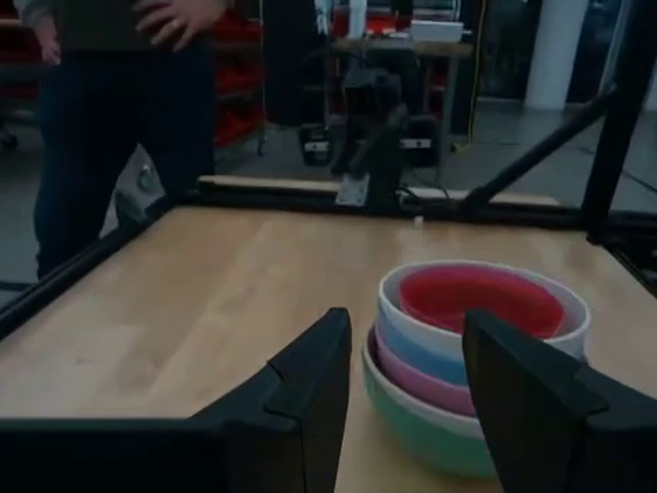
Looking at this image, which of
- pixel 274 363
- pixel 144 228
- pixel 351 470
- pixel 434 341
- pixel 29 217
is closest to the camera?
pixel 274 363

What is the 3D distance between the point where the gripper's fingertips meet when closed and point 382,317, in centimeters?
20.8

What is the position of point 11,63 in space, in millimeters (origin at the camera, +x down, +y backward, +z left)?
(-1323, -3422, 2283)

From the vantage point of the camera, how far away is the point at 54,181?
1.115m

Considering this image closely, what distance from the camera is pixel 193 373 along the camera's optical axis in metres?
0.420

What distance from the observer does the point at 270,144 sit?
171.04 inches

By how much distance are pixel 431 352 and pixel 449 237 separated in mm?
460

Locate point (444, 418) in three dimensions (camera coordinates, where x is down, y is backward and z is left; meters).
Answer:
(0.106, -0.266, -0.071)

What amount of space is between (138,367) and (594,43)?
240.64 inches

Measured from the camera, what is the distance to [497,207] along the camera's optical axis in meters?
0.788

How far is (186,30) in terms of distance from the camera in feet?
3.496

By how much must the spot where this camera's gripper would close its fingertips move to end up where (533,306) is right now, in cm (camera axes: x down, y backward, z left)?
(2.7, -22.4, -14.0)

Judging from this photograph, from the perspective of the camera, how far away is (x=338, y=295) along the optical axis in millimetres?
547

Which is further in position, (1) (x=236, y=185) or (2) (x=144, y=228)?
(1) (x=236, y=185)

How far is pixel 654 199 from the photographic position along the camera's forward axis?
121.76 inches

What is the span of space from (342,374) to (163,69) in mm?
1170

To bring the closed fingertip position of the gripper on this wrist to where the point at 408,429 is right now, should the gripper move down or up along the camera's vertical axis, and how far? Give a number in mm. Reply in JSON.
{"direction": "down", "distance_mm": 103}

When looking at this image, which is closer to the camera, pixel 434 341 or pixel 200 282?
pixel 434 341

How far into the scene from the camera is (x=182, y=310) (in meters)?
0.515

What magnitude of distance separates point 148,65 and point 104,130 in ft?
0.627

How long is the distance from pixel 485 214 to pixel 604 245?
0.653ft

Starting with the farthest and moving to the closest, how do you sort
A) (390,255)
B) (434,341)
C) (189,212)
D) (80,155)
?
(80,155) → (189,212) → (390,255) → (434,341)

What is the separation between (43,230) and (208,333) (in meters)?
0.877

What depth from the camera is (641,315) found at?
50.1 centimetres

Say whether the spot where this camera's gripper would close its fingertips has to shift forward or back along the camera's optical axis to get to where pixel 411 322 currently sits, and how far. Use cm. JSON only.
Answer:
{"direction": "forward", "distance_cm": 17.4}

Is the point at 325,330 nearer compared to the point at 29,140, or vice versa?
the point at 325,330

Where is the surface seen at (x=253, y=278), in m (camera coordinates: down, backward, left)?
(0.042, -0.582, 0.094)
